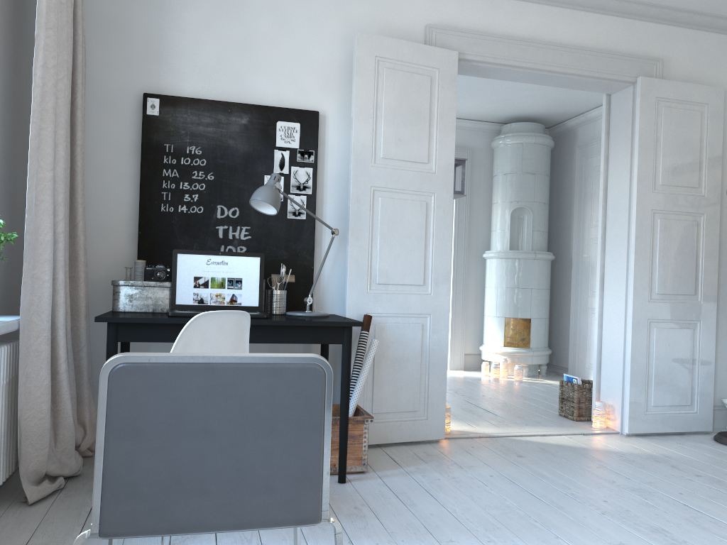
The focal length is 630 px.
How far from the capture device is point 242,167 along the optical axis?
3474 mm

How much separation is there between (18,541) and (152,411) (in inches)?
57.6

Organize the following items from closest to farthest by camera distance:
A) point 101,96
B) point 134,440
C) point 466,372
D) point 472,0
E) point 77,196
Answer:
point 134,440 < point 77,196 < point 101,96 < point 472,0 < point 466,372

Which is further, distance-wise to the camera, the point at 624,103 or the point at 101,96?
the point at 624,103

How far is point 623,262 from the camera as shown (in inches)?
165

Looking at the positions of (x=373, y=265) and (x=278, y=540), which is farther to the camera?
(x=373, y=265)

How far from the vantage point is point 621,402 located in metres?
4.18

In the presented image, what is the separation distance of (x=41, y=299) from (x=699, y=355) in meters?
3.96

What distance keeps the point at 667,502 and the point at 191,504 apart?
2.43 metres

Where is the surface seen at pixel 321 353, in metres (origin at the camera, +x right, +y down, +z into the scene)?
(-0.23, 0.38, 3.44)

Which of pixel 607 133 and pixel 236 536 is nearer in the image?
pixel 236 536

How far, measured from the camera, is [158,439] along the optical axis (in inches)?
46.0

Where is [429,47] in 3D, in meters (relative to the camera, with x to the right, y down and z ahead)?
(0.39, -1.39, 3.70)

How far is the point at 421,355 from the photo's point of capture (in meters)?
3.71

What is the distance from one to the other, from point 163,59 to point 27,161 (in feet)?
2.91

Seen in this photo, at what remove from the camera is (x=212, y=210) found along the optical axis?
3435 millimetres

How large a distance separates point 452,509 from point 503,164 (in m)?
4.88

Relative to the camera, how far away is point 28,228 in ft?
7.97

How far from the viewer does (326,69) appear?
3646mm

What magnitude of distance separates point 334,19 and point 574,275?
4201 millimetres

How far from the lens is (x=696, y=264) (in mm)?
4218

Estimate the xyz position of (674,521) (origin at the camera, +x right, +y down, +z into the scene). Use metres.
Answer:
(1.29, 0.98, 2.60)

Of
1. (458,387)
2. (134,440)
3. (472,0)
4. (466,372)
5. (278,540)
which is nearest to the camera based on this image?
(134,440)
